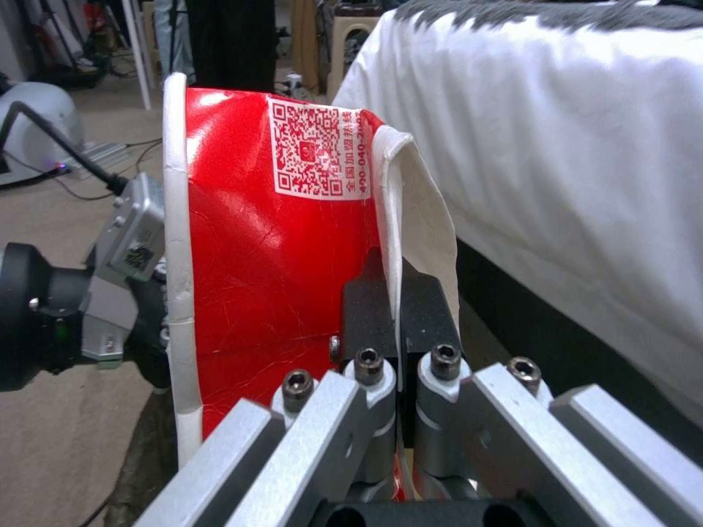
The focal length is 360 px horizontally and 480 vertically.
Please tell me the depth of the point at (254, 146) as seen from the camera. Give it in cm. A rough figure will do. about 16 centimeters
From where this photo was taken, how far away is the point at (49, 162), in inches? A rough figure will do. about 55 inches
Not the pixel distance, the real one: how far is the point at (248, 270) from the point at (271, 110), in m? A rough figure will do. about 0.06 meters
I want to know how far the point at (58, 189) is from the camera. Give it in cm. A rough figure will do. about 135 centimeters
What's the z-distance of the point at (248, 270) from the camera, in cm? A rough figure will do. about 15 centimeters
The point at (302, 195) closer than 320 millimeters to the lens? yes
